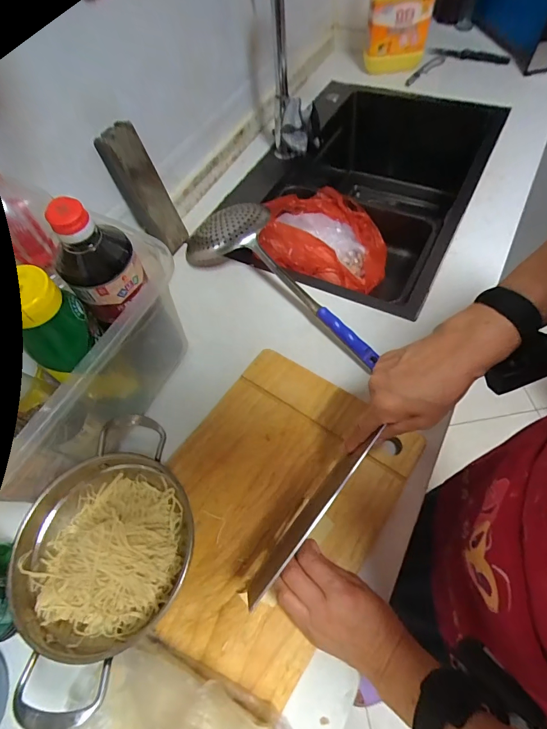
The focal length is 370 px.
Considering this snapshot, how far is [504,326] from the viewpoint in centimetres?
30.6

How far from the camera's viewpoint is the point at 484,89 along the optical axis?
2.878 ft

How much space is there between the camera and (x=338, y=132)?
0.96 m

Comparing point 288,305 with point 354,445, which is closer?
point 354,445

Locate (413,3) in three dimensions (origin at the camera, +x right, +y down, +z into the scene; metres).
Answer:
(0.331, -0.852, 0.881)

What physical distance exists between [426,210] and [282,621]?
1.04m

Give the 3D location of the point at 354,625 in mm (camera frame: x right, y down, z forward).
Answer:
(73, 236, 337)

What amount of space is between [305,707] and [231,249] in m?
0.59

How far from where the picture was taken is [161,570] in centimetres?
38.8

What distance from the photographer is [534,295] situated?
0.992 feet

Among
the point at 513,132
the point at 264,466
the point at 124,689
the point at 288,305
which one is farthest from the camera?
the point at 513,132

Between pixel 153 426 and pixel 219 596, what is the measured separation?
194 mm

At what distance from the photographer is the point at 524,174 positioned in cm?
72.6

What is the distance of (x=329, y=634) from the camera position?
0.34m

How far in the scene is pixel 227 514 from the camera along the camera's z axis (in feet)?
1.42

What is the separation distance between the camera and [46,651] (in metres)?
0.33

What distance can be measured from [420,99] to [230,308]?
30.37 inches

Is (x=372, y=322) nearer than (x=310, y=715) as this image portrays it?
No

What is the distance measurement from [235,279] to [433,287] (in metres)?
0.33

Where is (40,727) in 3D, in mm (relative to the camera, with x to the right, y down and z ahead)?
(-182, 283, 292)

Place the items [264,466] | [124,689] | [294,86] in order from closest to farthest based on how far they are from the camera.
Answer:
[124,689] → [264,466] → [294,86]

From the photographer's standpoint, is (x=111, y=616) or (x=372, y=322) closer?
(x=111, y=616)

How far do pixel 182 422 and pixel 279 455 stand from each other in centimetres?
15.2
